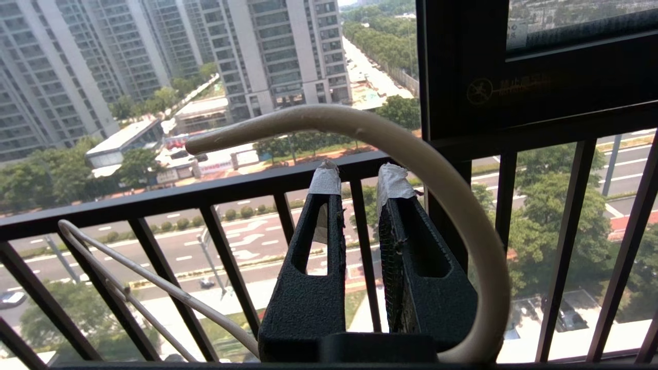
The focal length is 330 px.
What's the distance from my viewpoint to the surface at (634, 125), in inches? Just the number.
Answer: 19.2
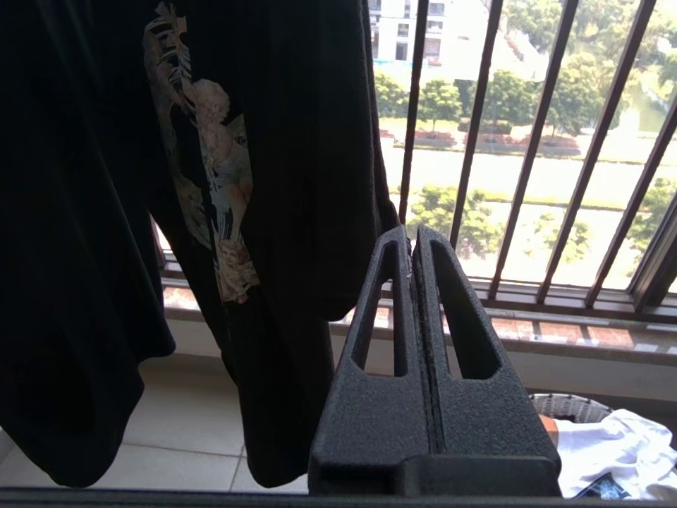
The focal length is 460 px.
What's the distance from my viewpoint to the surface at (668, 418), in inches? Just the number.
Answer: 51.1
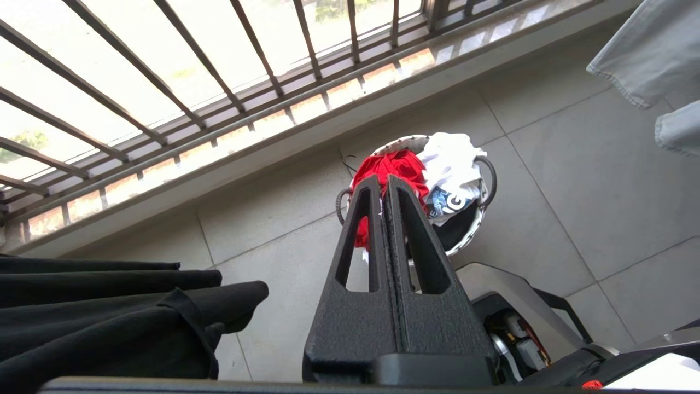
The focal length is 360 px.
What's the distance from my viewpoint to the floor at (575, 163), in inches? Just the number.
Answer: 52.1
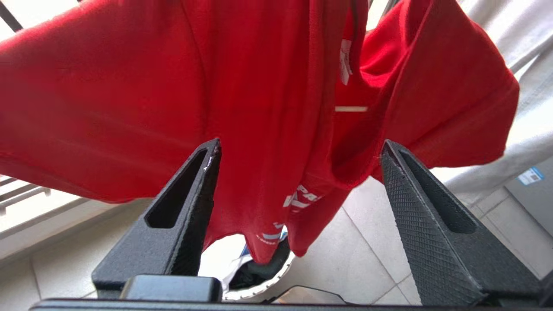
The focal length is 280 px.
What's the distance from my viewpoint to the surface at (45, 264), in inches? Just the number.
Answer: 44.6
